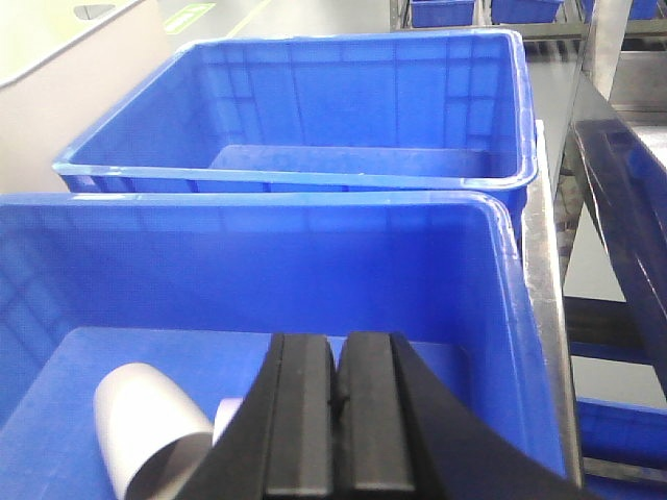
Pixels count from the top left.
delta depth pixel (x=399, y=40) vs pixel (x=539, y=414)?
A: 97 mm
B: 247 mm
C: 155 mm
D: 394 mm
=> D
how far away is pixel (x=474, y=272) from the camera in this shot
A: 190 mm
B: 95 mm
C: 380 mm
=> C
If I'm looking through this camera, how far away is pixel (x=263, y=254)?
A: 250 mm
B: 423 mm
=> B
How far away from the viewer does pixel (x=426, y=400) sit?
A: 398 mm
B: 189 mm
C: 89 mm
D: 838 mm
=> C
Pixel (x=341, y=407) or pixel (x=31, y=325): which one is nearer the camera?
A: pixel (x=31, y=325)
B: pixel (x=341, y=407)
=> B
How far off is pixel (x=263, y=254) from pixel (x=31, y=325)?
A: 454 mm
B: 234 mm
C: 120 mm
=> B
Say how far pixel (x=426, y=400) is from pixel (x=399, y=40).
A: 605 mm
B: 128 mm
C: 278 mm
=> A
